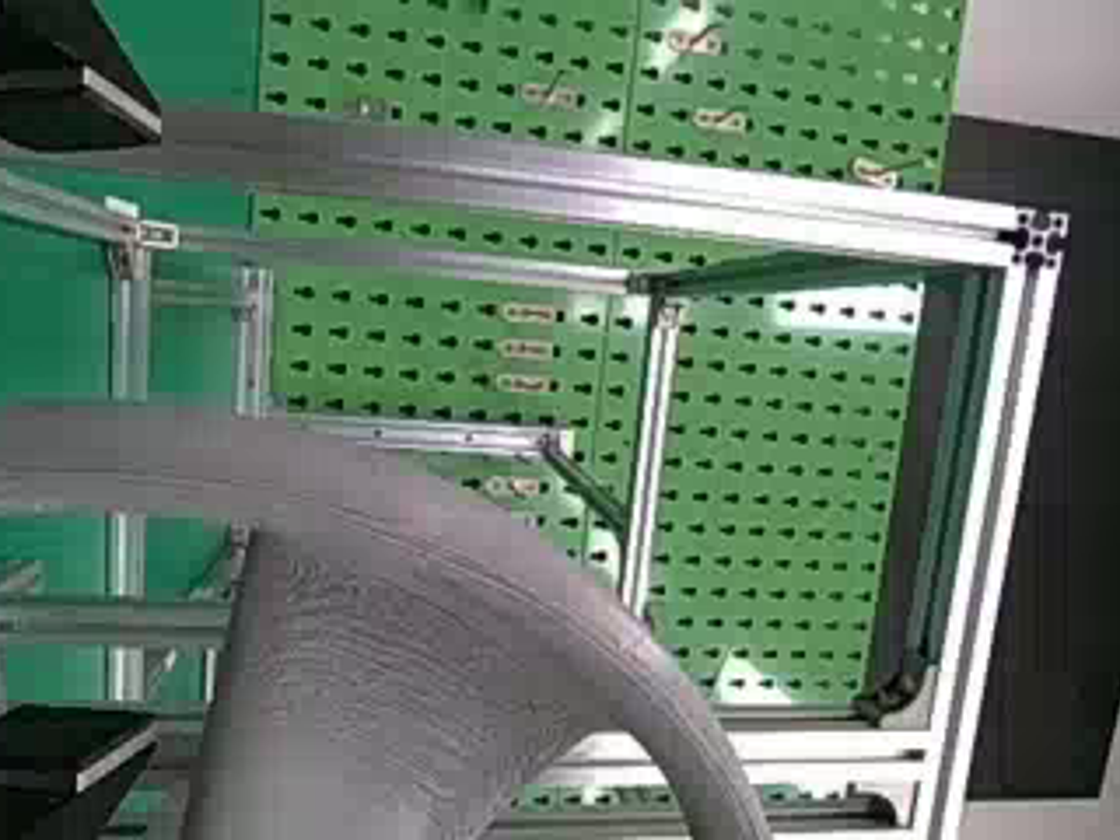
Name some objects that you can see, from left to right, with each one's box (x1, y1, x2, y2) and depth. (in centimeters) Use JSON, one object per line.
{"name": "aluminum profile frame", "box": [4, 186, 154, 704], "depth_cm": 56.1}
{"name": "aluminum profile frame", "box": [192, 262, 276, 707], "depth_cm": 99.2}
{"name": "green metal pegboard", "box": [256, 196, 616, 556], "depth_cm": 104.5}
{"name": "green metal pegboard", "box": [262, 0, 637, 150], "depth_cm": 103.8}
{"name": "green metal pegboard", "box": [595, 234, 920, 707], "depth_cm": 115.6}
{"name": "aluminum profile frame", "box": [620, 298, 682, 616], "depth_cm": 63.0}
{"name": "green metal pegboard", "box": [630, 0, 962, 189], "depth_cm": 109.2}

